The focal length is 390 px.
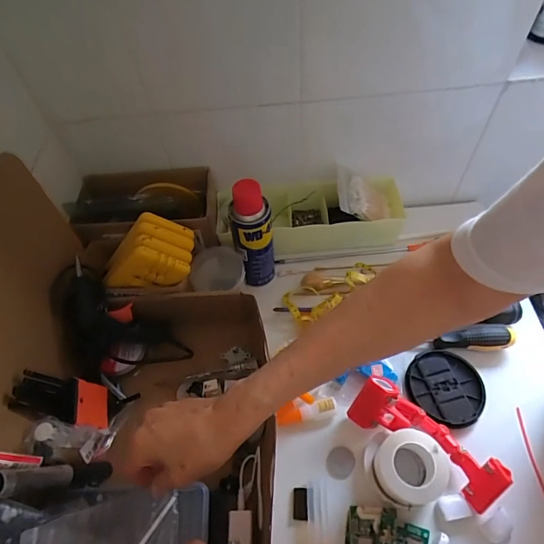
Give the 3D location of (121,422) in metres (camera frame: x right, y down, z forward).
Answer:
(-0.177, 0.177, 0.462)

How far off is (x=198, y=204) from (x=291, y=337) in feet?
0.757

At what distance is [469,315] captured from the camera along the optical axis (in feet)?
1.040

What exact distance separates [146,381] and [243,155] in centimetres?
32.7

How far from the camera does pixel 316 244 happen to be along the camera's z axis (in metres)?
0.580

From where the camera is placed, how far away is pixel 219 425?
12.47 inches

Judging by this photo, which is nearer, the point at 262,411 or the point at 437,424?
the point at 262,411

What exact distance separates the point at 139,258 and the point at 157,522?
0.863 feet

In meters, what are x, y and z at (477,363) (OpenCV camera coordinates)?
(0.259, 0.115, 0.494)

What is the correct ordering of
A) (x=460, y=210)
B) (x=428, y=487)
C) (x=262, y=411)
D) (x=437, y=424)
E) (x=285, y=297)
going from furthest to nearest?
(x=460, y=210), (x=285, y=297), (x=437, y=424), (x=428, y=487), (x=262, y=411)

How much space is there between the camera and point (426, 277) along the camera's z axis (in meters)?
0.313

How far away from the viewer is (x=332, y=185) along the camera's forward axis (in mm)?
602

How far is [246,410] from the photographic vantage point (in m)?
0.314

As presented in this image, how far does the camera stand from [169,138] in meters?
0.516

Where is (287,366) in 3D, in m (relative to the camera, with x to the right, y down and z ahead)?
(0.012, 0.077, 0.319)

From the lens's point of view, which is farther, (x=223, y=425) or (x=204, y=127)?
(x=204, y=127)

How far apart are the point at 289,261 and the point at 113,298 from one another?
24.9 cm

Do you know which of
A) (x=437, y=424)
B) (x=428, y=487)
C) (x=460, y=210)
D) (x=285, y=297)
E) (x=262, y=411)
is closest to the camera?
(x=262, y=411)

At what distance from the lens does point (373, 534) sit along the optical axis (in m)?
0.390

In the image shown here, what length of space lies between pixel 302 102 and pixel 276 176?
12.5cm

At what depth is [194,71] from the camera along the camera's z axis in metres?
0.498

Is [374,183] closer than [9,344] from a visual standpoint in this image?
No

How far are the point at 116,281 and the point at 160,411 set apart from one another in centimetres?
18.7
